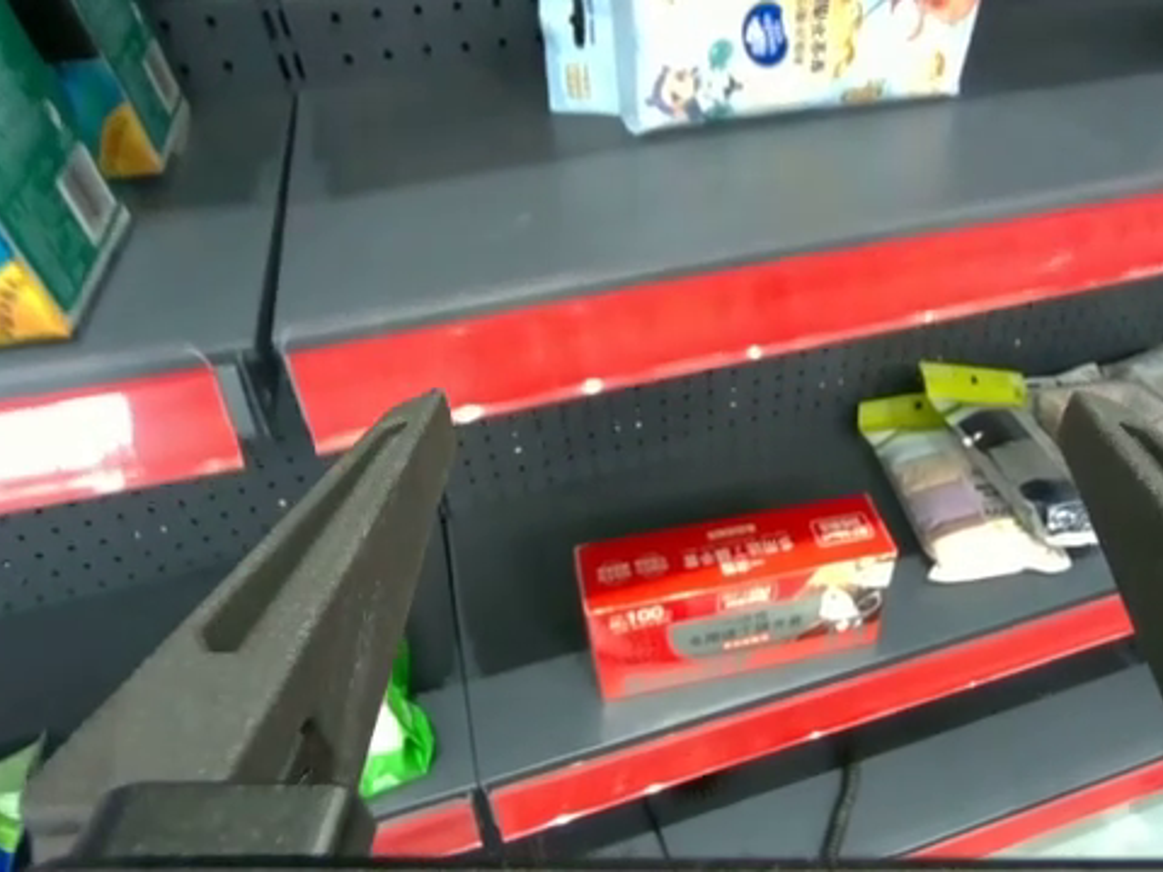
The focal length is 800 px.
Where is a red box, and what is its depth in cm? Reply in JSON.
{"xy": [740, 594], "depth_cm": 58.5}
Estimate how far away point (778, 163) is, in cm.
41.2
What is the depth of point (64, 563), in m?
0.72
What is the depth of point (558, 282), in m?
0.33
